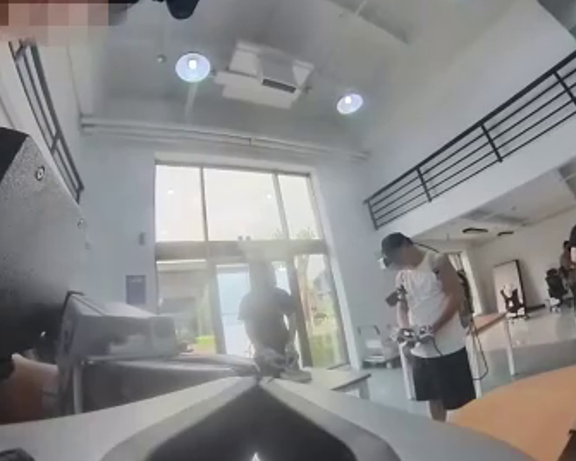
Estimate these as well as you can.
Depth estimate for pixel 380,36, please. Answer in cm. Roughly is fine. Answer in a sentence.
The distance between the lens and pixel 380,36 is 525 cm.

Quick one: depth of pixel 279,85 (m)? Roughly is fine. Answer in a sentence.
Relative to the camera, pixel 279,85 sits at a depth of 4.63 m.

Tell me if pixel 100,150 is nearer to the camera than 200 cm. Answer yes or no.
no

